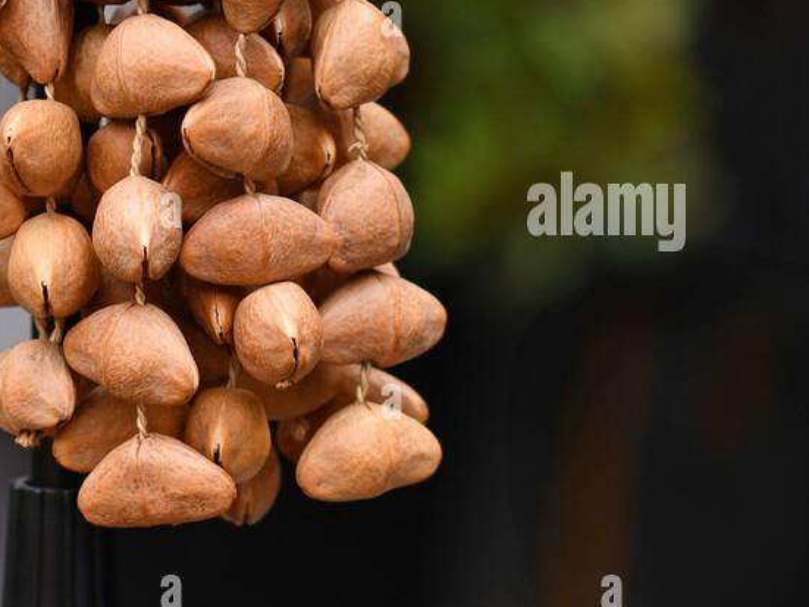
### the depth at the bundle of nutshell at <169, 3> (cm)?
77.3 centimeters from the camera.

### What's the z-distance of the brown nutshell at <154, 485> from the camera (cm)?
It's 74.2 centimeters away.

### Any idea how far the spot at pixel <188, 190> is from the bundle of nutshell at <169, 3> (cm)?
Looks like 4.8 centimeters.

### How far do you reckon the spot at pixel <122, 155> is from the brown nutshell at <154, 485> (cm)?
They're about 8.1 centimeters apart.

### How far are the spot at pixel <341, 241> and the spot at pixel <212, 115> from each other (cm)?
Somewhere around 5.7 centimeters.

